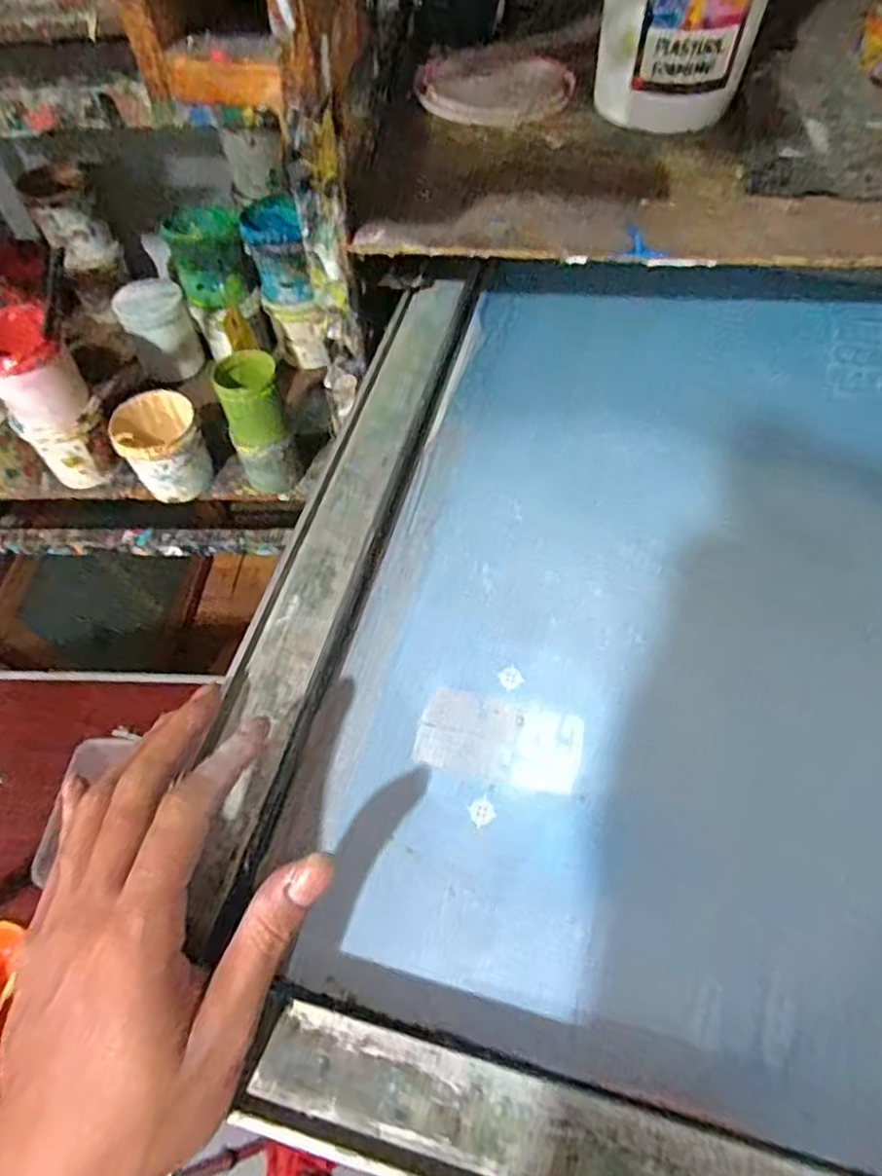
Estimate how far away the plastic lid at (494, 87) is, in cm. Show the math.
Edges: (416, 96), (574, 89)
Actual size ~ 13.0 cm
Size in pixels = sqrt((574 - 416)**2 + (96 - 89)**2) = 158 px
Focal length ~ 650 px
Depth = focal length * actual size / size in pixels = 650 * 13.0 / 158 = 53.5 cm
